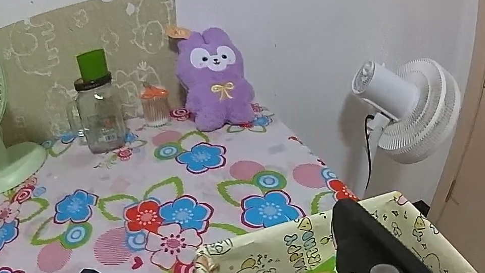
(1) Quick one: is the purple plush bunny at (209, 63) under 6 cm wide? (yes/no)
Solution: No
(2) Camera-wise, the cloth at (133, 212) or the purple plush bunny at (209, 63), which is closer? Use a full sentence.
Solution: From the camera's viewpoint, the closer of the cloth at (133, 212) and the purple plush bunny at (209, 63) is the cloth.
